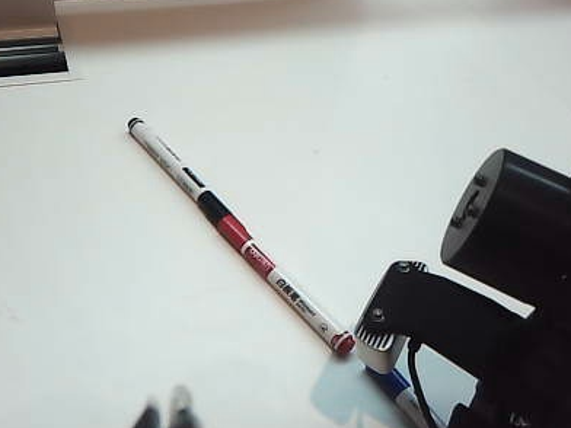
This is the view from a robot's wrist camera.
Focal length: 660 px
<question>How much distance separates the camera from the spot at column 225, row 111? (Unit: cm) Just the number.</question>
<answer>65.6</answer>
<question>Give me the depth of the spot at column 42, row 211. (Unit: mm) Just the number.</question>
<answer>532</answer>
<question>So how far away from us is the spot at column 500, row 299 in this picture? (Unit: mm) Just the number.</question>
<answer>544</answer>
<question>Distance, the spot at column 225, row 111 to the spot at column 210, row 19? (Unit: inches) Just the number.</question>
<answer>6.7</answer>
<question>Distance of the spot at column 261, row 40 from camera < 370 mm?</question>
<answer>No.</answer>
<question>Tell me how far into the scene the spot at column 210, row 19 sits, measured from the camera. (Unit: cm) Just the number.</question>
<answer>76.6</answer>
